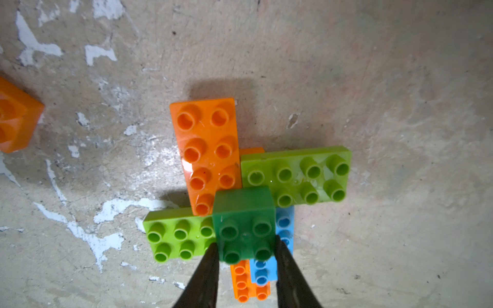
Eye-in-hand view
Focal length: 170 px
The orange brick @ 204,120 doesn't move. Which way, right or left, does the lime green brick @ 305,175 need to travel in the image to reach it?
Answer: left
Looking at the frame, which way is the orange brick @ 204,120 from the lime green brick @ 305,175, up or down?
Answer: up
